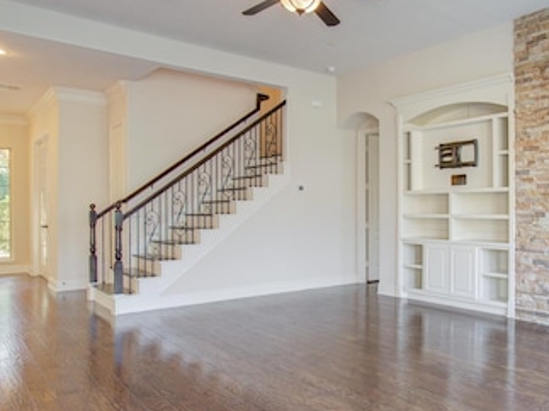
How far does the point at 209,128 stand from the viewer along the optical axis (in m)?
8.60

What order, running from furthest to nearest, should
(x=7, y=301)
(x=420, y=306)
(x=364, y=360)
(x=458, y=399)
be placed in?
(x=7, y=301), (x=420, y=306), (x=364, y=360), (x=458, y=399)

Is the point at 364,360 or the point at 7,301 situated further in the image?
the point at 7,301

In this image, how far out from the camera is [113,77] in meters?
7.71

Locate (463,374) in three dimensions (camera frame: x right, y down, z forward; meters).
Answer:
(1.47, 1.32, 3.64)

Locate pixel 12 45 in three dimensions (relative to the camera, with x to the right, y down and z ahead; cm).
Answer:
(-291, -183, 637)

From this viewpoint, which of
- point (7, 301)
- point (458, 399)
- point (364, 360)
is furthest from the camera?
point (7, 301)

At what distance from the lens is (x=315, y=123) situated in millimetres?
8127

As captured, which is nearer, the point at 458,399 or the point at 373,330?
the point at 458,399

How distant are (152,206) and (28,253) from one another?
4.38 meters

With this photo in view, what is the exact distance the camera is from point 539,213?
513cm

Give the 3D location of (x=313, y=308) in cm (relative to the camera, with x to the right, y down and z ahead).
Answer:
(54, 133, 638)

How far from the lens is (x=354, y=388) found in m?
3.49

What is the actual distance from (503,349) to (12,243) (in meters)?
9.97

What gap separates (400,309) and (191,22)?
430 centimetres

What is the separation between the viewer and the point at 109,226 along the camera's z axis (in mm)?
8516

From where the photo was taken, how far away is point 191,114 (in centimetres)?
846

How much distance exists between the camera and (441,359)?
13.3ft

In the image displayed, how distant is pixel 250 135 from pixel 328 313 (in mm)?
4029

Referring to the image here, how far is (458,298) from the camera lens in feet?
19.9

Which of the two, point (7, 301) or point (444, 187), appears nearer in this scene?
point (444, 187)

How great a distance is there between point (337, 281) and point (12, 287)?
5.30 m

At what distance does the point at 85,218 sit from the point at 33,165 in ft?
8.88
